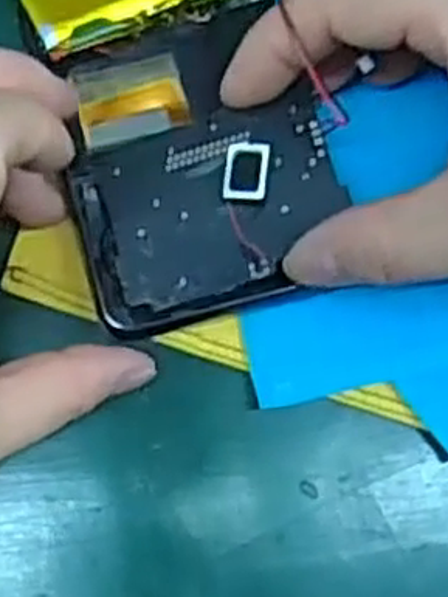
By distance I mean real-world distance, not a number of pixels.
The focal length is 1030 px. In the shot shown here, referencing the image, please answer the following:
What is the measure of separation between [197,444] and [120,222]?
0.07 m

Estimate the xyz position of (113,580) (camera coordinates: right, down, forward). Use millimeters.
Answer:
(-31, 80, 285)

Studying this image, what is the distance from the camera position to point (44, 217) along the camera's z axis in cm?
28.7

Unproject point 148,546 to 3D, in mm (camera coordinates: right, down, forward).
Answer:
(-21, 71, 288)

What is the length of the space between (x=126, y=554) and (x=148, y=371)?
5.4 cm

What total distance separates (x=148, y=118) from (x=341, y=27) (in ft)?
0.22

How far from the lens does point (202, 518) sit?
0.29 m

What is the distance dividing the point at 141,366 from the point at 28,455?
43 mm

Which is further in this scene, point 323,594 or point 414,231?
point 323,594

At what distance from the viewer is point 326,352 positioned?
0.30m

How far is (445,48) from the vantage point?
243 millimetres

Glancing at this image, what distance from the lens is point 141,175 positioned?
0.950 ft

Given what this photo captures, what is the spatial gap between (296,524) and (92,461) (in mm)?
62

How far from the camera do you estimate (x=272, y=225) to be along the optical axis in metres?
0.28

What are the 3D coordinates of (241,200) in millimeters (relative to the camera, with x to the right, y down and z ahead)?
(4, -26, 282)

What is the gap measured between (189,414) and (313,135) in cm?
8.4

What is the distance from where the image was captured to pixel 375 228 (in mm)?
259

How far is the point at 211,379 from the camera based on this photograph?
0.976 ft

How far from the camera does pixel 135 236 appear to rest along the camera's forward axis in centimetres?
28.6

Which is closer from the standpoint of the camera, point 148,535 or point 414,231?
point 414,231
